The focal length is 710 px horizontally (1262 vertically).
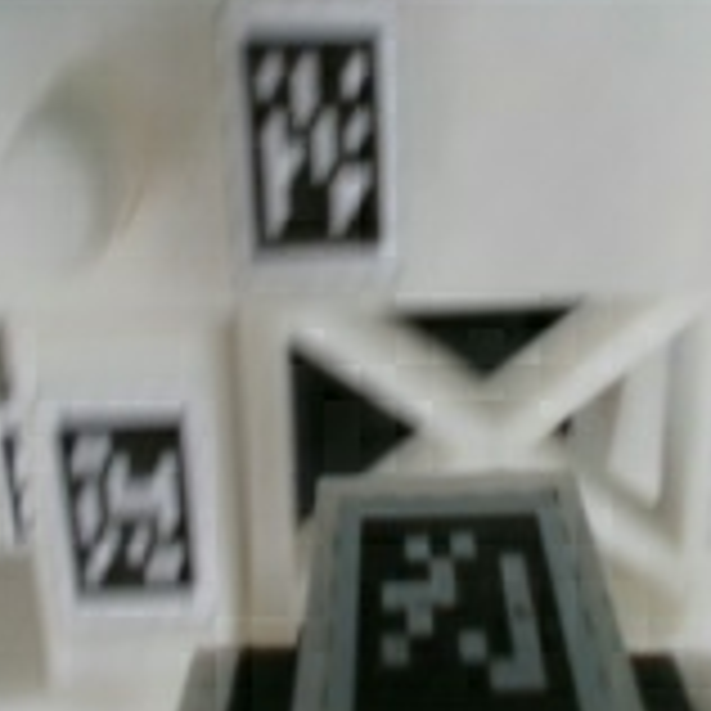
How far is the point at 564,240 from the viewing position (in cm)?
13.1

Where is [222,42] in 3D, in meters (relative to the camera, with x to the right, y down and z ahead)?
(-0.022, -0.030, 0.121)

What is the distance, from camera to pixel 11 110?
124 millimetres

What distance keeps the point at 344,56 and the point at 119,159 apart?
39mm

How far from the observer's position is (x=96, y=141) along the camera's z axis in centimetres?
11.7

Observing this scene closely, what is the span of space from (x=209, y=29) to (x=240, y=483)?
0.158ft

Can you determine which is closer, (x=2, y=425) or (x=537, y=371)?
(x=537, y=371)

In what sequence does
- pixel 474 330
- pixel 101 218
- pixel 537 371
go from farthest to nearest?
pixel 474 330 > pixel 537 371 > pixel 101 218

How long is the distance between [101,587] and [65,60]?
5.4 centimetres

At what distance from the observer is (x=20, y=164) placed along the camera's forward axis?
0.11m

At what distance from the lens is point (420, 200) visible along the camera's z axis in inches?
5.04

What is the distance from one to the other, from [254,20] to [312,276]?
0.03 meters

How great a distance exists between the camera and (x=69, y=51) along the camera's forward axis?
0.401 feet

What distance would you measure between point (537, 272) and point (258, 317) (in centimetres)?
5.2

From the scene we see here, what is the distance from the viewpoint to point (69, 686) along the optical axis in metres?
0.14

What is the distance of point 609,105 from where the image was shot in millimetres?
126

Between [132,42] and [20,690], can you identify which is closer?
[132,42]

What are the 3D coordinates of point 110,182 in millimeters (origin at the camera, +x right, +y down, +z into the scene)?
(-40, -16, 118)

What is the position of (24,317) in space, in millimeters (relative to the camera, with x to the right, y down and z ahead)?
(-57, -4, 128)

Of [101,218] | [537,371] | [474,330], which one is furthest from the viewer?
[474,330]

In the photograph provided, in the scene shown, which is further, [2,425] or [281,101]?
[2,425]

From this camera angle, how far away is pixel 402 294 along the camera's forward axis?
131 millimetres
